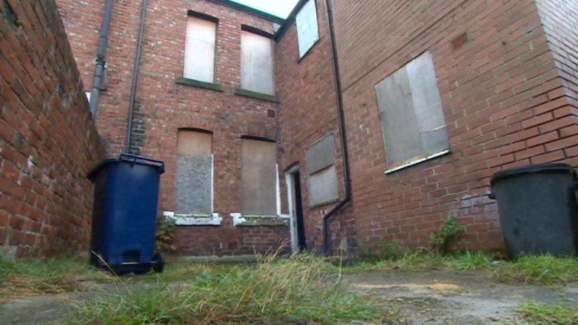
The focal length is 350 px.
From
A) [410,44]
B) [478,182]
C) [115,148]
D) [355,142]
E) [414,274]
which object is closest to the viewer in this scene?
[414,274]

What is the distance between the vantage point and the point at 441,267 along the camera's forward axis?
3.65 meters

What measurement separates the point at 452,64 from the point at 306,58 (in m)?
4.81

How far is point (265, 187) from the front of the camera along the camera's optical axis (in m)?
9.45

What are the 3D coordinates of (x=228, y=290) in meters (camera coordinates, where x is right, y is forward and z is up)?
(-0.26, 1.49, -0.55)

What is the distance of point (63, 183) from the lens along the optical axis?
4.18m

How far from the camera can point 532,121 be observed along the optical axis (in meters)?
3.72

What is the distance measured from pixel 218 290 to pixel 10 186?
230cm

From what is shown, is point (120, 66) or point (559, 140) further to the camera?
point (120, 66)

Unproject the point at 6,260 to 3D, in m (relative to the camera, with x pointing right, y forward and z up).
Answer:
(-2.11, 2.60, -0.73)

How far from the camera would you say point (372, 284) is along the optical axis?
2.65 metres

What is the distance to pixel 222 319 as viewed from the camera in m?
1.32

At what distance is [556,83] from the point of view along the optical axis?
3.55m

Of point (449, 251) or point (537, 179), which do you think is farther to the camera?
point (449, 251)

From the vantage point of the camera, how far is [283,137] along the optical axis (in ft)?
32.2

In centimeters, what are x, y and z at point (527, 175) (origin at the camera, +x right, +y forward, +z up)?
(232, 337, -13)

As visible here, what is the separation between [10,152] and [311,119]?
6423 millimetres

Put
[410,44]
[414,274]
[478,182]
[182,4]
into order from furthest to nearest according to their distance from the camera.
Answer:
[182,4] > [410,44] > [478,182] > [414,274]

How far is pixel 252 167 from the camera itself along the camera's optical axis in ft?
31.1

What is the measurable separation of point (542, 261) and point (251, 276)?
8.17 feet

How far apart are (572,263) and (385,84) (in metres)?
3.77

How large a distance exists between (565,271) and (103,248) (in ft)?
15.2

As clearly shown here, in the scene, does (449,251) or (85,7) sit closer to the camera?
(449,251)
